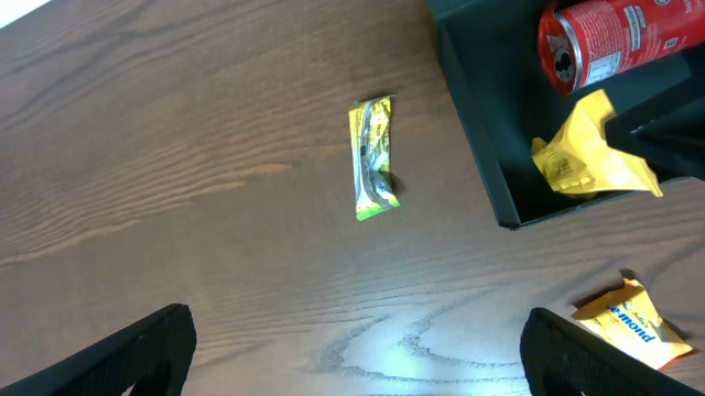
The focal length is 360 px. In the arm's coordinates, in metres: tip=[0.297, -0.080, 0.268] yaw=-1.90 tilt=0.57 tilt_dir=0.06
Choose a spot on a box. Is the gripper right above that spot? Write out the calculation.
Box: at (510, 106)
Going straight down, the gripper lands at: (417, 249)
Offset right in the picture ≈ 0.089 m
Offset up in the picture ≈ 0.141 m
Picture right, in the arm's axes = (cos(yaw), sin(yaw)) = (cos(-1.90), sin(-1.90)) = (-0.323, -0.946)
Picture up, in the arm's axes = (-sin(yaw), cos(yaw)) = (0.946, -0.323)
Move = offset right · picture right + offset up · picture up = 0.089 · (-0.323, -0.946) + 0.141 · (0.946, -0.323) = (0.105, -0.130) m
Goal = tip + move = (0.297, -0.080) + (0.105, -0.130) = (0.402, -0.210) m
Length of the move = √(0.105² + (-0.130)²) = 0.167 m
Lined up (within 0.02 m)? 0.167 ≥ 0.02, so no
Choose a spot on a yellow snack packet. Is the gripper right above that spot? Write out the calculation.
Yellow snack packet: at (620, 317)
Going straight down, the gripper lands at: (417, 249)
Offset right in the picture ≈ 0.169 m
Offset up in the picture ≈ -0.049 m
Picture right, in the arm's axes = (cos(yaw), sin(yaw)) = (cos(-1.90), sin(-1.90)) = (-0.323, -0.946)
Picture up, in the arm's axes = (-sin(yaw), cos(yaw)) = (0.946, -0.323)
Move = offset right · picture right + offset up · picture up = 0.169 · (-0.323, -0.946) + (-0.049) · (0.946, -0.323) = (-0.101, -0.144) m
Goal = tip + move = (0.297, -0.080) + (-0.101, -0.144) = (0.196, -0.224) m
Length of the move = √((-0.101)² + (-0.144)²) = 0.176 m
Lined up (within 0.02 m)? 0.176 ≥ 0.02, so no
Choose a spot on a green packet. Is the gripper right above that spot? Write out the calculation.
Green packet: at (370, 113)
Going straight down, the gripper lands at: (417, 249)
Offset right in the picture ≈ -0.043 m
Offset up in the picture ≈ 0.133 m
Picture right, in the arm's axes = (cos(yaw), sin(yaw)) = (cos(-1.90), sin(-1.90)) = (-0.323, -0.946)
Picture up, in the arm's axes = (-sin(yaw), cos(yaw)) = (0.946, -0.323)
Move = offset right · picture right + offset up · picture up = -0.043 · (-0.323, -0.946) + 0.133 · (0.946, -0.323) = (0.140, -0.002) m
Goal = tip + move = (0.297, -0.080) + (0.140, -0.002) = (0.437, -0.082) m
Length of the move = √(0.140² + (-0.002)²) = 0.140 m
Lined up (within 0.02 m)? 0.140 ≥ 0.02, so no
